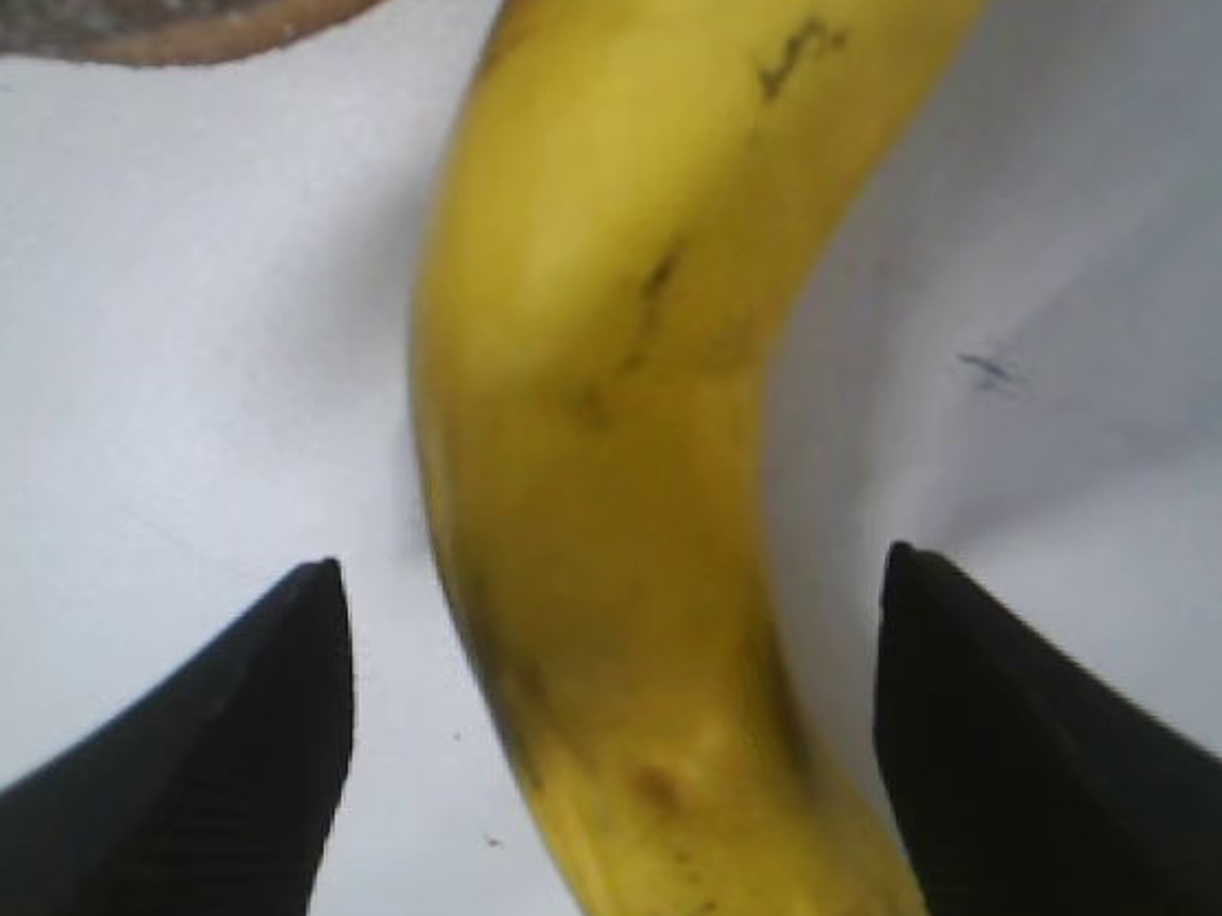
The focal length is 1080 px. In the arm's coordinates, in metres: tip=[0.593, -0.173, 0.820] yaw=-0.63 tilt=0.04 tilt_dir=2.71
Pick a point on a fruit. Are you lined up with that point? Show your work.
Fruit: pixel (639, 467)
Where the gripper would land: (610, 630)
Offset right in the picture ≈ 0.002 m
Offset up in the picture ≈ 0.029 m
Picture right, in the arm's axes = (cos(yaw), sin(yaw)) = (cos(-0.63), sin(-0.63)) = (0.808, -0.589)
Picture up, in the arm's axes = (-sin(yaw), cos(yaw)) = (0.589, 0.808)
Move = offset right · picture right + offset up · picture up = 0.002 · (0.808, -0.589) + 0.029 · (0.589, 0.808) = (0.019, 0.022) m
New position = tip + move = (0.593, -0.173) + (0.019, 0.022) = (0.612, -0.151) m
Length of the move = √(0.019² + 0.022²) = 0.029 m
Lined up (within 0.02 m)? 0.029 ≥ 0.02, so no
